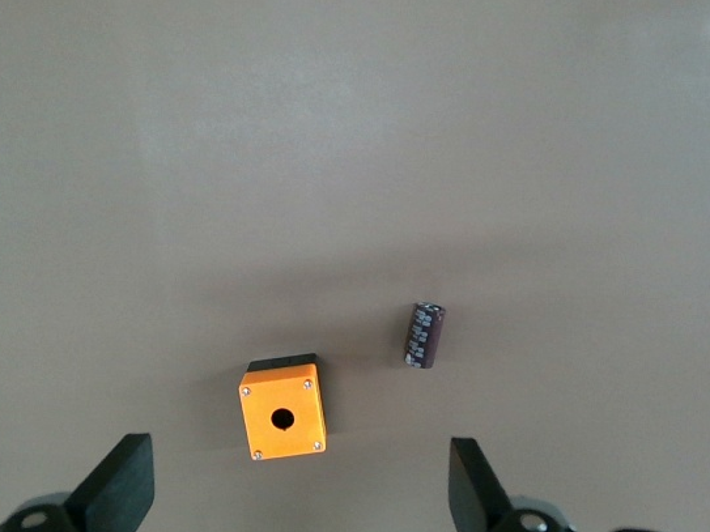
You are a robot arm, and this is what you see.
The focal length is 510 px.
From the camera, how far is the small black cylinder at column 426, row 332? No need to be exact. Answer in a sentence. The camera is 51 centimetres from the small black cylinder at column 426, row 332.
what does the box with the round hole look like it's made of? plastic, with metal screws
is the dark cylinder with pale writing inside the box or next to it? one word beside
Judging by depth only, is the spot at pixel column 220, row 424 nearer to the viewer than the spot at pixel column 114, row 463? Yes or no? No
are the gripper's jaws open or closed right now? the jaws are open, with a wide gap between them.
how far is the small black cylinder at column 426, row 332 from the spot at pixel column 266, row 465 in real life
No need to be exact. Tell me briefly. Just about 23 centimetres.
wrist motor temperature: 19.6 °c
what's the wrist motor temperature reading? 19.6 °c
